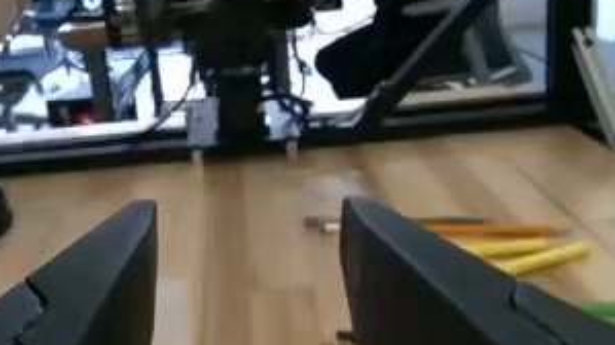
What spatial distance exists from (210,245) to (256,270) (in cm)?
6.2

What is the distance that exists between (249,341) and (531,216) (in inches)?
10.91

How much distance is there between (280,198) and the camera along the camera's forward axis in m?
0.653

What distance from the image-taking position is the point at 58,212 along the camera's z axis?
0.645 meters

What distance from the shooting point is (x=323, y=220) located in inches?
23.74

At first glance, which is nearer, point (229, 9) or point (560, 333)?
point (560, 333)

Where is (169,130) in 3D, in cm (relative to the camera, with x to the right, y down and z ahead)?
(-17.3, -5.2, 81.7)

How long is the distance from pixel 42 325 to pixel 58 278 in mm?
11

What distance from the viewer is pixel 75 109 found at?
8.386 ft

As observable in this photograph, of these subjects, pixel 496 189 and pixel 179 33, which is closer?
pixel 179 33

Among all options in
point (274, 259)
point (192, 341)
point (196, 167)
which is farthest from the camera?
point (196, 167)

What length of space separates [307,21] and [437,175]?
21.1 cm

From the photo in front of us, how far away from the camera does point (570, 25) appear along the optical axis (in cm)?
76.4

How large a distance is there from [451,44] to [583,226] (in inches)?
11.14

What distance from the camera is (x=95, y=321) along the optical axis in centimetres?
6.6

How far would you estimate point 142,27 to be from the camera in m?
0.574

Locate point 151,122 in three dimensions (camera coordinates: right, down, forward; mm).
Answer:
(-205, -65, 851)

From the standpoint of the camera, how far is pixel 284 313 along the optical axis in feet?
1.536

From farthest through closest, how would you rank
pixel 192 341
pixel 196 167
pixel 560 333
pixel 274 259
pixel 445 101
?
pixel 445 101
pixel 196 167
pixel 274 259
pixel 192 341
pixel 560 333

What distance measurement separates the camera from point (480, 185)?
2.156ft

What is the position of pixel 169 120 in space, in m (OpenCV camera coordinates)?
(-0.179, -0.067, 0.847)

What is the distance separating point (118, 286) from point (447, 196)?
1.915 feet
